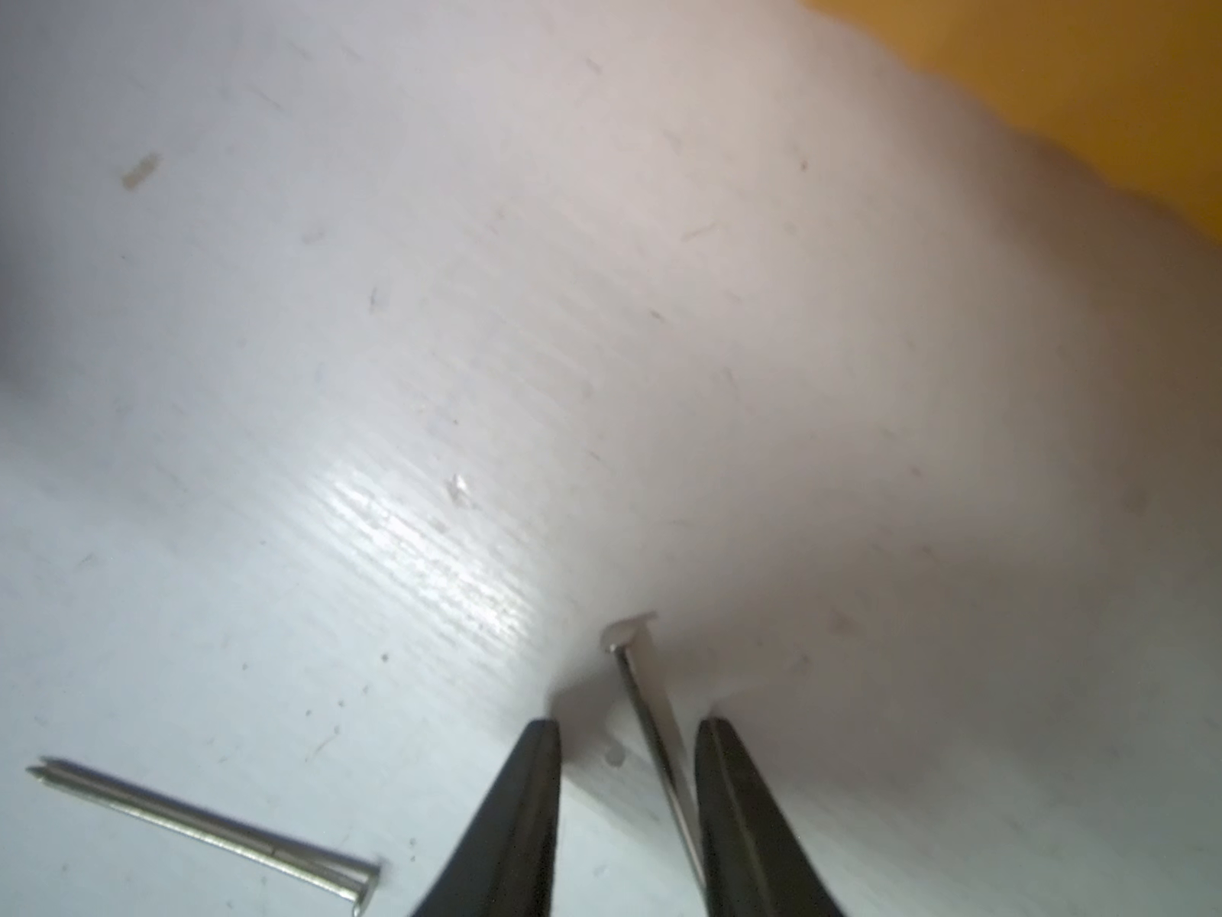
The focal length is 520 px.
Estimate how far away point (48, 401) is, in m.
0.09
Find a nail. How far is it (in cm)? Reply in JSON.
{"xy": [625, 638], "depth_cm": 8.8}
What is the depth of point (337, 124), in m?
0.07
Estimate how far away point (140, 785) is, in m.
0.10
